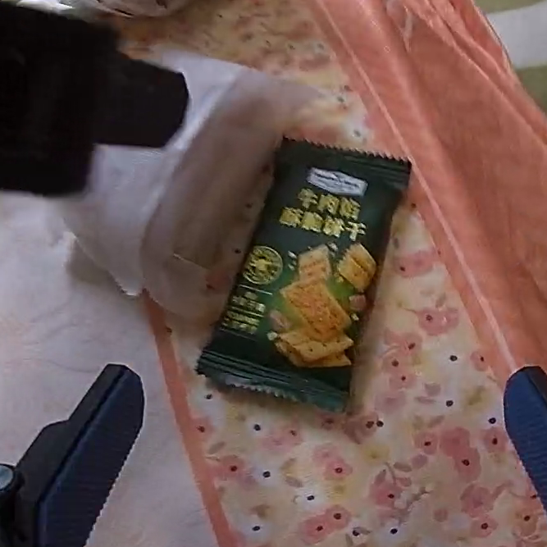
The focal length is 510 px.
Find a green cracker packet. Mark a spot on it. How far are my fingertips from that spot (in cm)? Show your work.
Where the fingertips would meet: pixel (321, 375), depth: about 12.9 cm
Green cracker packet: pixel (293, 321), depth: about 15.7 cm
Forward = object depth - fingertip depth = 15.7 - 12.9 = 2.8 cm
Right of the fingertips: about -0.9 cm
Down from the fingertips: about -1.0 cm
Straight-line distance = sqrt(forward^2 + right^2 + down^2) = sqrt(2.8^2 + (-0.9)^2 + (-1.0)^2) = 3.1 cm
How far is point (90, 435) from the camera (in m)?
0.084
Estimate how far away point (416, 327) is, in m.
0.163
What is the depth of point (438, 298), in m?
0.166
